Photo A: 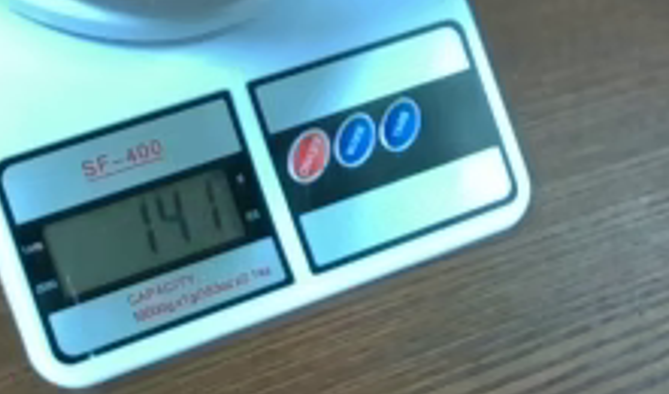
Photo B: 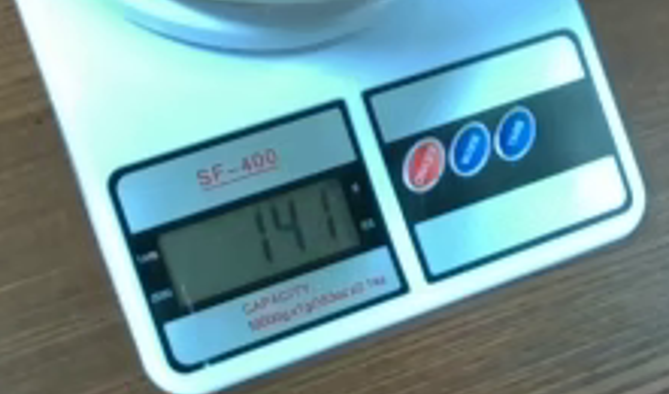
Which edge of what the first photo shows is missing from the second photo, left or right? right
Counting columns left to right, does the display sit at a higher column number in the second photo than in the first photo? yes
